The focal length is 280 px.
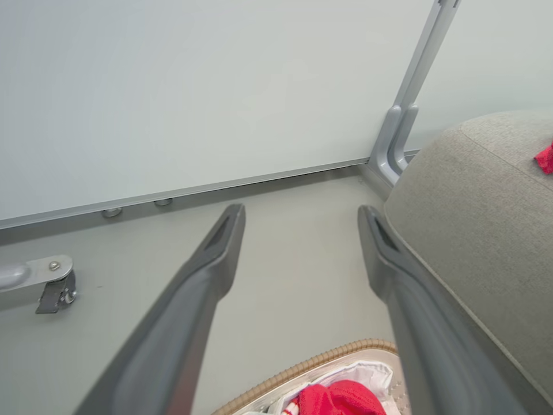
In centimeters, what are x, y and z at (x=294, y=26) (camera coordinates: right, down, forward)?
(3.0, -30.1, 45.1)

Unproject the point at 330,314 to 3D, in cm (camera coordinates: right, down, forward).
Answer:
(10.1, 19.7, 51.8)

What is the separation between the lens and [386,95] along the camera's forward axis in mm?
647

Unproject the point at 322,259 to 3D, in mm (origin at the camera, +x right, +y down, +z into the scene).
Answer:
(99, 112, 603)

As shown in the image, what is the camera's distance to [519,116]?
442 mm

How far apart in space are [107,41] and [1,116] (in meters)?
0.176

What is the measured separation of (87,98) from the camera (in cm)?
40.4

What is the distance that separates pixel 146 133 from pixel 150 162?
0.199 ft

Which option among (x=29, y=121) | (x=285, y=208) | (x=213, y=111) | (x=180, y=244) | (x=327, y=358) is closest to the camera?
(x=327, y=358)

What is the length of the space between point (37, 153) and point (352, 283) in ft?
1.921

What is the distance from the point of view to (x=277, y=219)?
67.2 centimetres

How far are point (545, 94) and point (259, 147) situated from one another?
1.180 meters

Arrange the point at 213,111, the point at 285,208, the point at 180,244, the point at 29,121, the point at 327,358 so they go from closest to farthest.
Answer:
the point at 327,358
the point at 29,121
the point at 213,111
the point at 180,244
the point at 285,208

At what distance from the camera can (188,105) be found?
47.3cm

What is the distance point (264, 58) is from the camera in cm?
47.0

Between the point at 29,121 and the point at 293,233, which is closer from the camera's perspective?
the point at 29,121

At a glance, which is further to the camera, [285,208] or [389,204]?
[285,208]

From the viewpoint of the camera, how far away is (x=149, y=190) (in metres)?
0.558

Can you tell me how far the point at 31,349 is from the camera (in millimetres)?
420

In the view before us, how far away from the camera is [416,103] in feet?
2.342

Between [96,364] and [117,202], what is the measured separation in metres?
0.275

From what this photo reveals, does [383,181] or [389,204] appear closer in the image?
[389,204]

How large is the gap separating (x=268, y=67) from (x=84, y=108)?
0.294 meters
